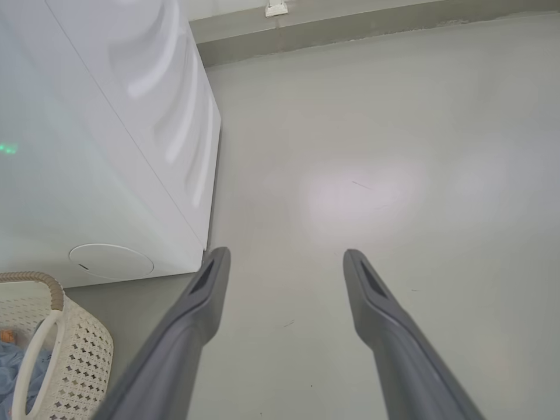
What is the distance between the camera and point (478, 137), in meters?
Approx. 0.526 m
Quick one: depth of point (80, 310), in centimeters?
Approx. 34.0 cm
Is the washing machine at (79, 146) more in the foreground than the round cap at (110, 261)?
Yep
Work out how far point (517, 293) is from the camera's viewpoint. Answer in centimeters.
Approx. 34.9 cm
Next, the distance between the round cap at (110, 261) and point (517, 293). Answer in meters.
Approx. 0.529 m
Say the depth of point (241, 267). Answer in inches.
Approx. 17.3 in
